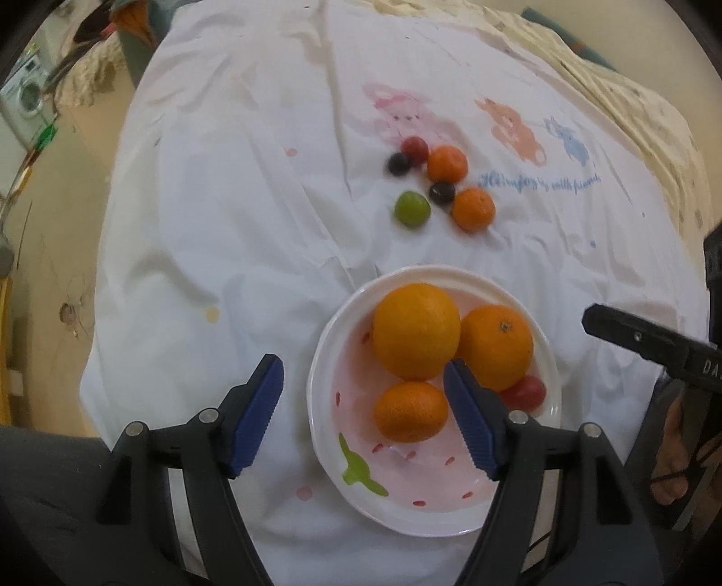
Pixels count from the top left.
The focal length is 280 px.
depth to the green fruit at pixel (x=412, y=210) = 226 mm
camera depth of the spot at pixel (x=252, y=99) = 244 mm
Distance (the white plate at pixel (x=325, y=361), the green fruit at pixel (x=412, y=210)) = 142 mm
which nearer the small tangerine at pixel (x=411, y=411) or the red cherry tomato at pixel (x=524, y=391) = The small tangerine
